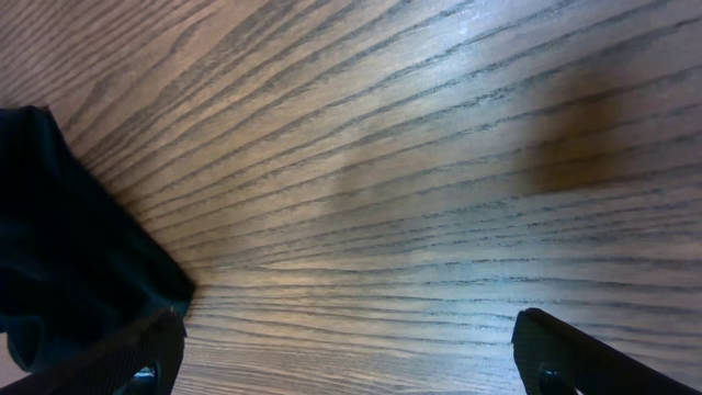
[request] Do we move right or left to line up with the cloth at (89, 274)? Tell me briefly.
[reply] Easy: left.
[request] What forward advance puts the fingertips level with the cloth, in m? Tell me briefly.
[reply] The cloth: 0.099m.
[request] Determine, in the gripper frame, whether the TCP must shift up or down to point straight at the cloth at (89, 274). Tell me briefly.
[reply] Move the gripper down.
